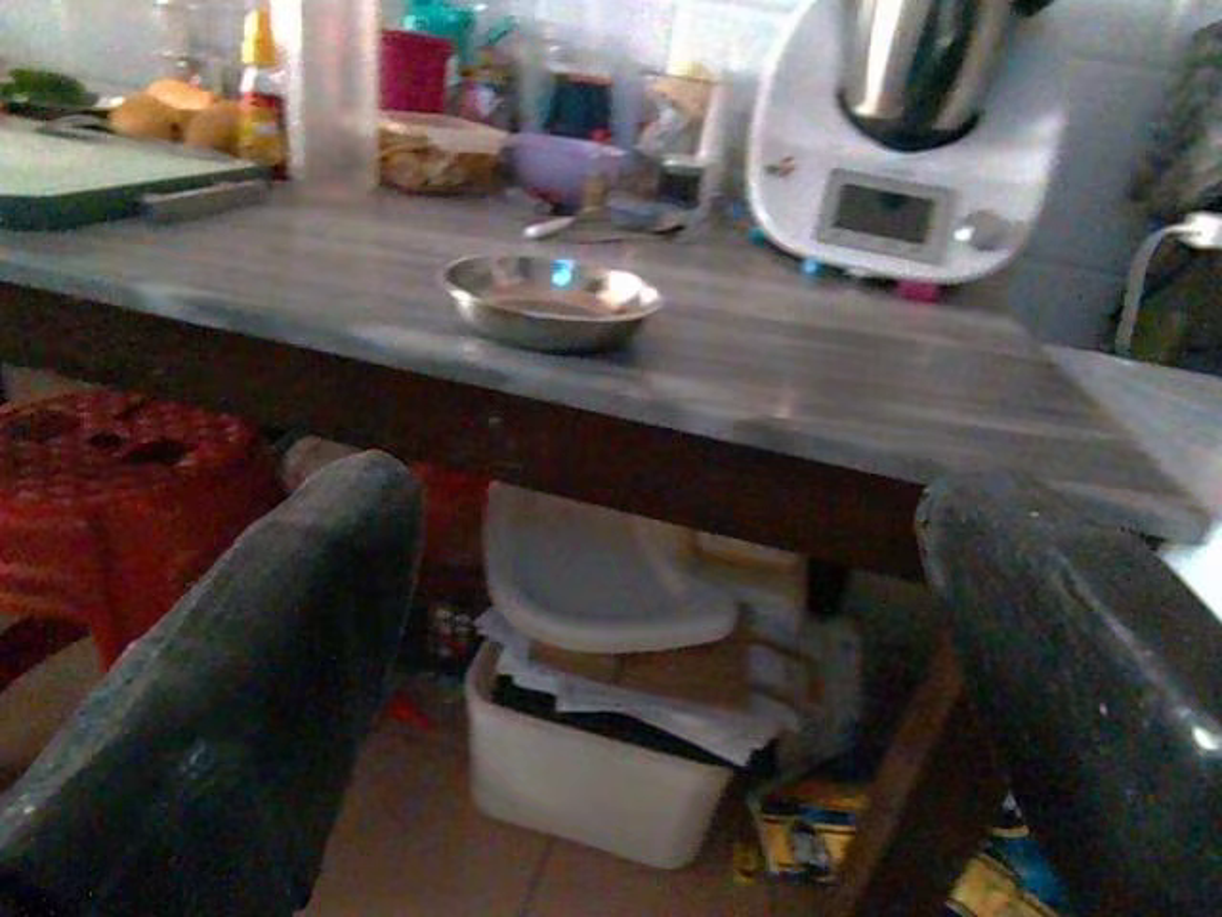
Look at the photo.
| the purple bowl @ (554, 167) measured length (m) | 0.112 |
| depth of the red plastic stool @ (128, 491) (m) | 0.633 |
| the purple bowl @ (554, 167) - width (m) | 0.067 |
